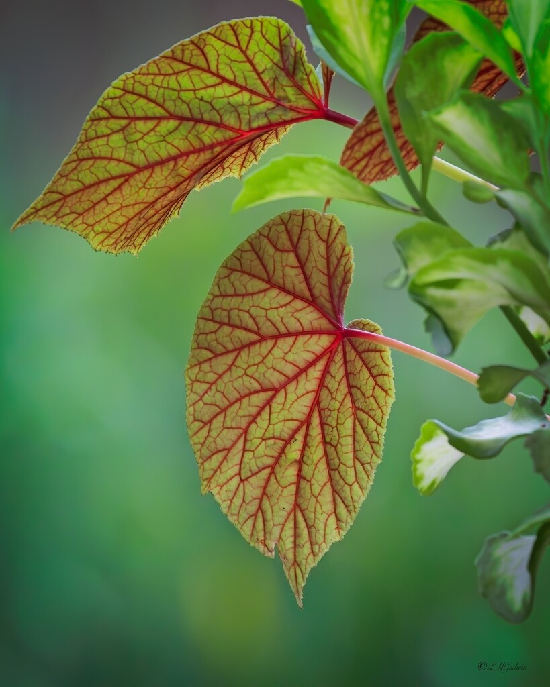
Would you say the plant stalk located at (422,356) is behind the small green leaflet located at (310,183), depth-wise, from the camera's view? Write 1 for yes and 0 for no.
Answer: 1
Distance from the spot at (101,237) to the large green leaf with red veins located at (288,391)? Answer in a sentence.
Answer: As the crow flies, the large green leaf with red veins located at (288,391) to the spot at (101,237) is 7.9 cm.
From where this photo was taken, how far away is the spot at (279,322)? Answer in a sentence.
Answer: The camera is separated from the spot at (279,322) by 34.3 cm.
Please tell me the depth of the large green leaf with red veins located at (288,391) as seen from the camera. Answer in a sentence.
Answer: The large green leaf with red veins located at (288,391) is at a depth of 34.1 cm.
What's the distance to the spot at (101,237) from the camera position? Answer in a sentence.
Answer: The spot at (101,237) is at a depth of 32.9 cm.
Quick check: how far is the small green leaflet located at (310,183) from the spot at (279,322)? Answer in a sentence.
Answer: A straight line from the small green leaflet located at (310,183) to the spot at (279,322) would be 9.4 cm long.
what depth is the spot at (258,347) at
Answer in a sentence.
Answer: The spot at (258,347) appears at a camera distance of 34.1 cm.
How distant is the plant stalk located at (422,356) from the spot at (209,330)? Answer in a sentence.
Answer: Measured point to point, the spot at (209,330) and the plant stalk located at (422,356) are 6.8 cm apart.
